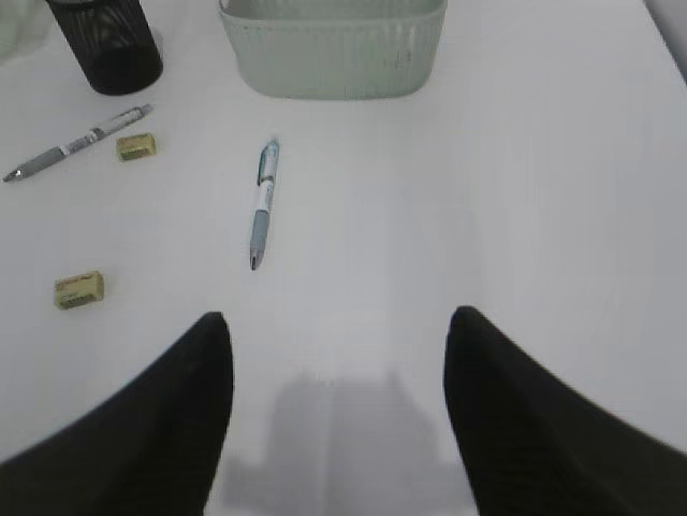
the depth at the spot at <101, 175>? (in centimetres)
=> Its depth is about 46.7 centimetres.
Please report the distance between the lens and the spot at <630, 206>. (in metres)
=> It's 0.415 metres away.
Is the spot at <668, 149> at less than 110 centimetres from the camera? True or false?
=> True
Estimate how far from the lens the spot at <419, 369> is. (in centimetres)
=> Maybe 34.5 centimetres.
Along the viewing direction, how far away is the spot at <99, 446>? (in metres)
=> That's 0.071 metres.
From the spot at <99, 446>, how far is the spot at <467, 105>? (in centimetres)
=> About 47.7 centimetres apart.
